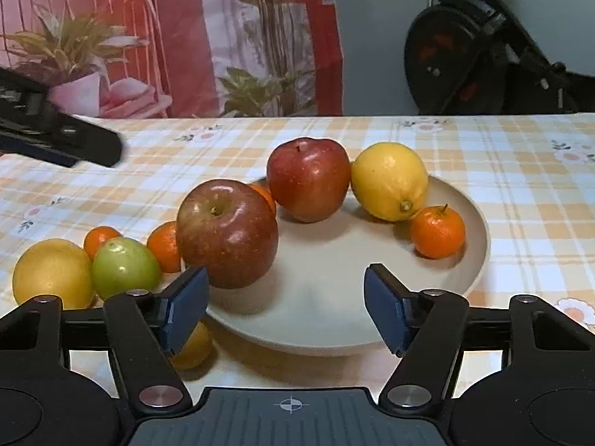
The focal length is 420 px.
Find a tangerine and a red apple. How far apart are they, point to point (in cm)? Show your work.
Tangerine: pixel (439, 231), depth ~ 24.6 cm
Red apple: pixel (309, 177), depth ~ 28.2 cm
Offset in the image plane ~ 8.5 cm
Depth offset = 28.2 - 24.6 = 3.6 cm
Distance = sqrt(offset in the image plane**2 + depth offset**2) = sqrt(8.5**2 + 3.6**2) = 9.2 cm
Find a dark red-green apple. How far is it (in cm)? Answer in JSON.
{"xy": [227, 231], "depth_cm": 23.0}
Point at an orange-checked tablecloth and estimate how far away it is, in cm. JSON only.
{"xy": [560, 203], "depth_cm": 29.2}
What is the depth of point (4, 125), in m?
0.136
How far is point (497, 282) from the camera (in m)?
0.232
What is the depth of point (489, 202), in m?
0.312
